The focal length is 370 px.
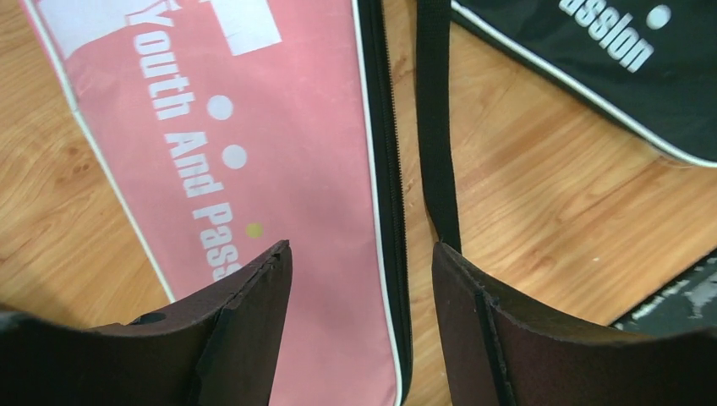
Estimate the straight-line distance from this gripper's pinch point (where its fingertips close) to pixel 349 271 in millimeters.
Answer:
50

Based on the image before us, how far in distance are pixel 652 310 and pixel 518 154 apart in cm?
13.1

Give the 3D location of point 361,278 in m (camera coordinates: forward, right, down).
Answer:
(0.197, -0.002, 0.039)

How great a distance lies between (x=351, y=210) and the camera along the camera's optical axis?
19.3 centimetres

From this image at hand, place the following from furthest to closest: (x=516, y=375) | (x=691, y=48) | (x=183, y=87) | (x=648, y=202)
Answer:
(x=648, y=202)
(x=691, y=48)
(x=183, y=87)
(x=516, y=375)

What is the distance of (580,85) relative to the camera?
7.87 inches

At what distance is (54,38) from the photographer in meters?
0.170

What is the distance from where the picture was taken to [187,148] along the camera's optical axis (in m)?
0.176

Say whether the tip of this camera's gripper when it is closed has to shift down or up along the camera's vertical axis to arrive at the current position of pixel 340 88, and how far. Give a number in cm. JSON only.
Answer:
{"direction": "up", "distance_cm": 7.8}

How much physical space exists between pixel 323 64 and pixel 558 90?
0.139 m

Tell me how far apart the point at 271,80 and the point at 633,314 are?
10.03 inches

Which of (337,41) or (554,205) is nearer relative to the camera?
(337,41)

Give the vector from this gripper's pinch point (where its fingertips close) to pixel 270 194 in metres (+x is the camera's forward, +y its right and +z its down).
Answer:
(0.037, -0.047, -0.024)

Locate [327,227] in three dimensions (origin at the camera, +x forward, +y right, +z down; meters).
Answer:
(0.193, -0.020, 0.011)

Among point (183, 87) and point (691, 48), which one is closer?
point (183, 87)

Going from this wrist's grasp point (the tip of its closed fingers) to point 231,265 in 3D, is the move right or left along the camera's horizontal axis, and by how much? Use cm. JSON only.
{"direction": "left", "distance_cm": 6.8}

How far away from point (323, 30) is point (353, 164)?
0.069 meters

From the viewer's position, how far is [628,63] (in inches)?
7.74

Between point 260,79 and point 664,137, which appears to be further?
point 664,137

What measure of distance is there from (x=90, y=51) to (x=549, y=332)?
8.35 inches

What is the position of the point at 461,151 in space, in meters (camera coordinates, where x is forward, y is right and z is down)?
(0.217, 0.057, -0.033)

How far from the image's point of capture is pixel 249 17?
0.573 ft

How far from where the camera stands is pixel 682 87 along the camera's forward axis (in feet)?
0.647

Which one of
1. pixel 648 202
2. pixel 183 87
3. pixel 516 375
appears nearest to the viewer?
pixel 516 375

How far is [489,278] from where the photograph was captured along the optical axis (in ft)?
0.351

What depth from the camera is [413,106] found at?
21.3 centimetres

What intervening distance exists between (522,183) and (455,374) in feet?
0.472
